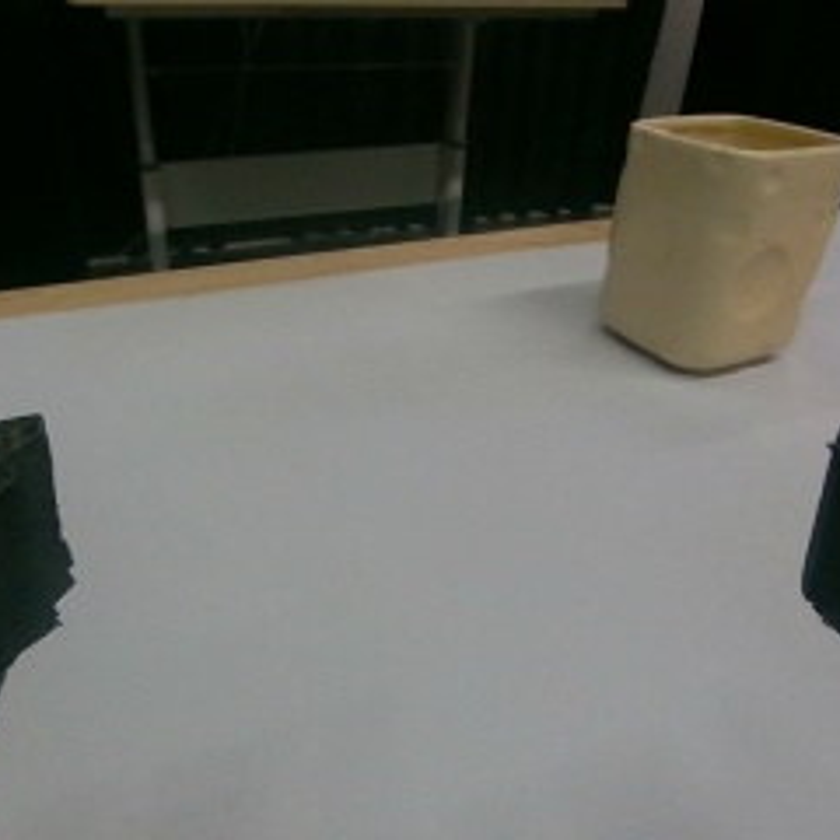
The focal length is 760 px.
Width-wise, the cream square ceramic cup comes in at 3.8 in.
